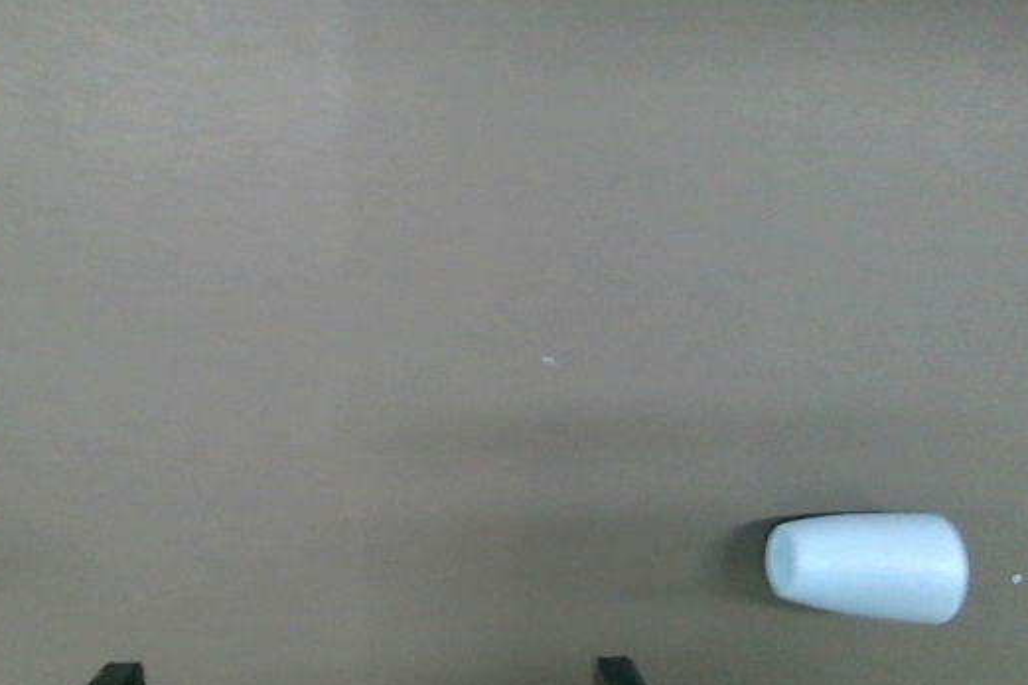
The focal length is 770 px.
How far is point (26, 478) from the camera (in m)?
0.529
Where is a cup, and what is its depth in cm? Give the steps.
Position in the image: (869, 569)
Opposite edges: (867, 514), (867, 614)
Span in pixels = 614 - 514 = 100 px
Physical span ≈ 6.9 cm
Distance from the camera = focal length * physical span / span in pixels = 770 * 6.9 / 100 = 53.1 cm
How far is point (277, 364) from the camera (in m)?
0.517
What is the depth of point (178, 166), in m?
0.483
